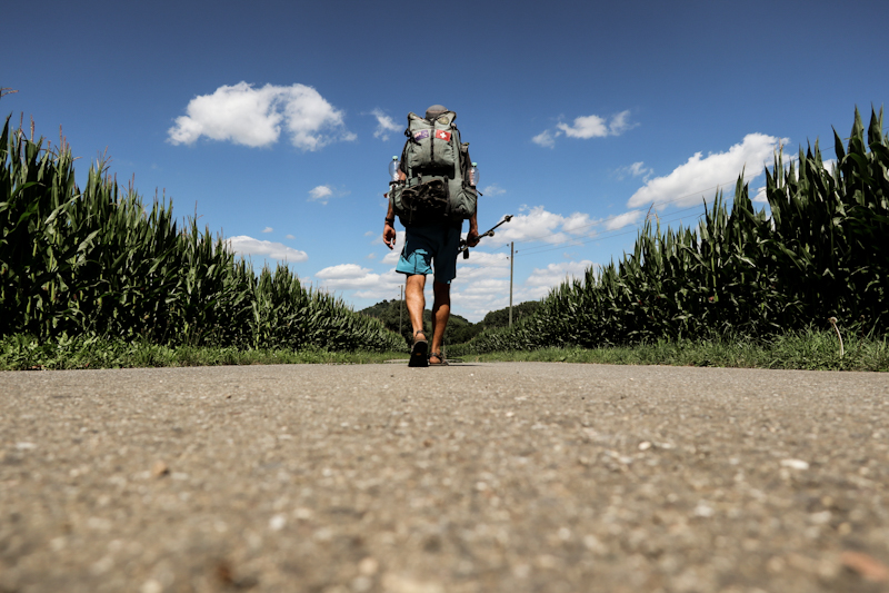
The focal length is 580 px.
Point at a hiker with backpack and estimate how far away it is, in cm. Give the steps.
Location: (431, 220)
Edges: (425, 365), (436, 105)
Size in pixels = √((436 - 425)² + (365 - 105)²) = 260 px
True size ≈ 176.9 cm
Distance from the camera = focal length · true size / size in pixels = 580 · 176.9 / 260 = 394.6 cm
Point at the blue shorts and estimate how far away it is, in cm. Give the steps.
Location: (430, 251)
Edges: (398, 260), (459, 245)
Size in pixels = √((459 - 398)² + (260 - 245)²) = 63 px
True size ≈ 42.8 cm
Distance from the camera = focal length · true size / size in pixels = 580 · 42.8 / 63 = 394.0 cm
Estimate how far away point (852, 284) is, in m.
4.179
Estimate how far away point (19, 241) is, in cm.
384.1
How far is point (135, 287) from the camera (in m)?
4.695
